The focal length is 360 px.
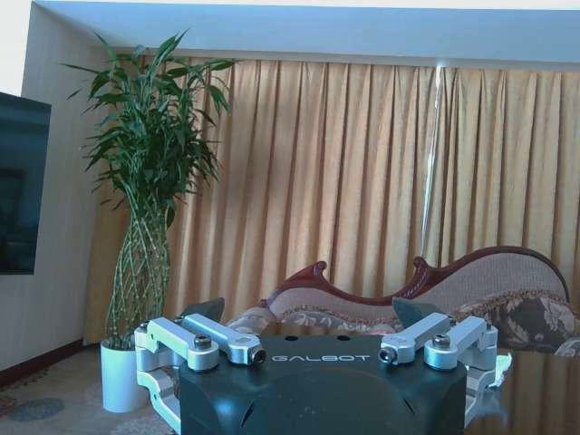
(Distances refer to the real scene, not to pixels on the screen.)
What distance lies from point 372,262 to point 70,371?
218.6 cm

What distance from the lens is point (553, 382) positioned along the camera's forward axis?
0.66 metres

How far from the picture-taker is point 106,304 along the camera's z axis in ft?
8.83

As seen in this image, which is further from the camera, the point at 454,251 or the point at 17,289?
the point at 454,251

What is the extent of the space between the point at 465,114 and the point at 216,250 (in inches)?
82.66

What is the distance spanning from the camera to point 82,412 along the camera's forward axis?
74.52 inches

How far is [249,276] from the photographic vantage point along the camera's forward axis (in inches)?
106.34

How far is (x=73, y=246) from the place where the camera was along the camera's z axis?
258.9cm

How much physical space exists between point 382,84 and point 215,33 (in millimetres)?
1242

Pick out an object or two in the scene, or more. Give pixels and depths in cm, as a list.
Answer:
- sofa [426, 294]: 200.9 cm
- potted plant [149, 226]: 204.2 cm

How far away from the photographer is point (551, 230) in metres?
2.48

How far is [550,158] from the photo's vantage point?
2518mm

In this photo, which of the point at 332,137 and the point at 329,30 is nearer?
the point at 329,30

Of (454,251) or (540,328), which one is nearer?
(540,328)

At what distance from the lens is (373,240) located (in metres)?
2.59

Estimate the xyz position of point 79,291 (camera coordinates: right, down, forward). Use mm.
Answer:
(-1605, 521, 2682)

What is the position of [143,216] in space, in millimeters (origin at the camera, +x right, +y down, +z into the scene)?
(-840, -36, 2023)

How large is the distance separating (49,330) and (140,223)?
1161 millimetres
